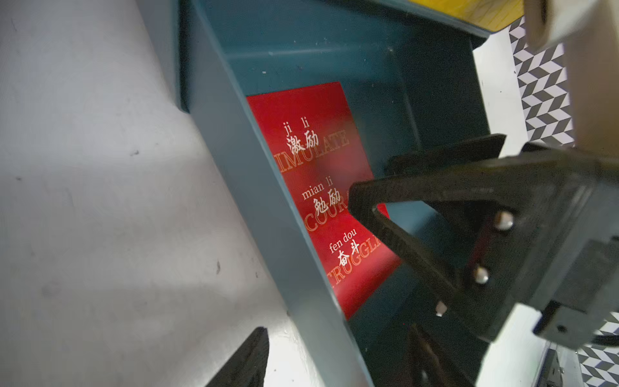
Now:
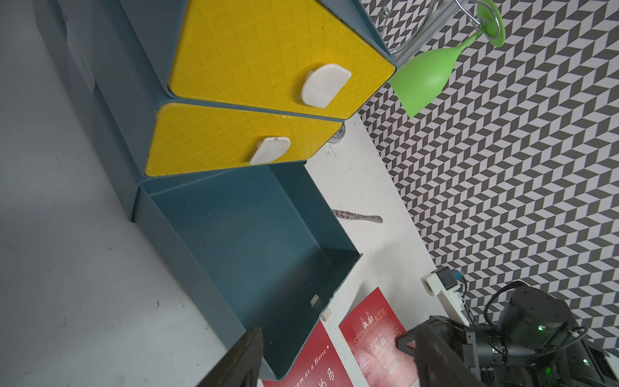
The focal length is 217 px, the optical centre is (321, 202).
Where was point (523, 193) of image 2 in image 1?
out of view
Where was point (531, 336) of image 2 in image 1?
out of view
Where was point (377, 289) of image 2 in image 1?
hidden
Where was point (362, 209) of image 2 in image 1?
hidden
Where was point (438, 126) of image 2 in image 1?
out of view
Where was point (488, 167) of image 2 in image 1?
out of view
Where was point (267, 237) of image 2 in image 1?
hidden
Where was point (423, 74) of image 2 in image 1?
out of view
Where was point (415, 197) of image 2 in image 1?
hidden
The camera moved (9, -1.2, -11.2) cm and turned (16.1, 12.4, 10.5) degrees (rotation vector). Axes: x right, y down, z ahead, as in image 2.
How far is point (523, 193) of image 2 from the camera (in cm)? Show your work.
In image 1: out of view, so can't triangulate
Depth ≈ 58.3 cm
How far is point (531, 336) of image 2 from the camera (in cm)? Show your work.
In image 1: out of view, so can't triangulate
Depth ≈ 29.9 cm
